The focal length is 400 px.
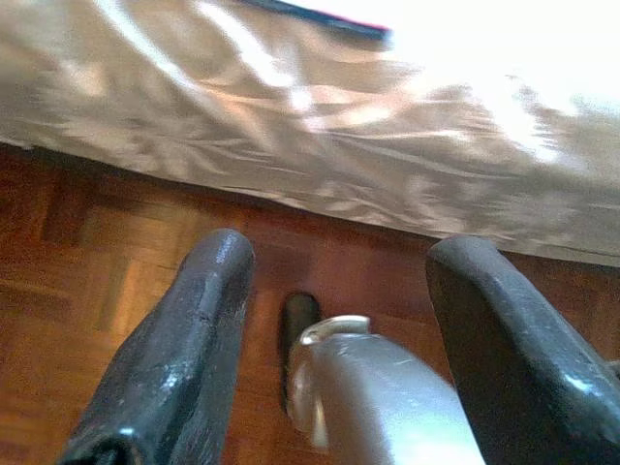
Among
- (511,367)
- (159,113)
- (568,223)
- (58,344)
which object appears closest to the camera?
(511,367)

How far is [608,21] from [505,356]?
33.9cm

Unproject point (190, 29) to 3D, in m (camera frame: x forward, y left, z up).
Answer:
(0.280, 0.085, 0.145)

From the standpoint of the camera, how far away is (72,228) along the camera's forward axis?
0.688m

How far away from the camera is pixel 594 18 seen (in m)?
0.286

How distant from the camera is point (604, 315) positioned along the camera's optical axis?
73.6 centimetres

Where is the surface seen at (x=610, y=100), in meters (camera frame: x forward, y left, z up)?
(0.288, -0.225, 0.098)

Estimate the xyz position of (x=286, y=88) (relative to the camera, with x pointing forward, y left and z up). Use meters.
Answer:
(0.291, 0.017, 0.106)

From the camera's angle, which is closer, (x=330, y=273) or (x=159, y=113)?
(x=159, y=113)

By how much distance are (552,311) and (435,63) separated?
26.2cm

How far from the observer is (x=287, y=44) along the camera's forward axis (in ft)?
0.919

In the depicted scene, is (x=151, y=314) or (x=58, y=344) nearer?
(x=151, y=314)

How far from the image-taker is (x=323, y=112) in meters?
0.301

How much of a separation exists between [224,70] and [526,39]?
0.224m

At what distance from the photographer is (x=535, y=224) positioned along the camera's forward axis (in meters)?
0.408

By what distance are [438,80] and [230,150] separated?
0.610 feet

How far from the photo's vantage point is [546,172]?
318 mm

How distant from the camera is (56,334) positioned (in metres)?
0.672

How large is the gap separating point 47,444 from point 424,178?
0.744 m

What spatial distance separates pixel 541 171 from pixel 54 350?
0.761m

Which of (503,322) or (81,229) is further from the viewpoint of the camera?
(81,229)

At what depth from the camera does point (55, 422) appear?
0.661 metres

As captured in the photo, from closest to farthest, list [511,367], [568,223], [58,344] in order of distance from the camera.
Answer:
1. [511,367]
2. [568,223]
3. [58,344]
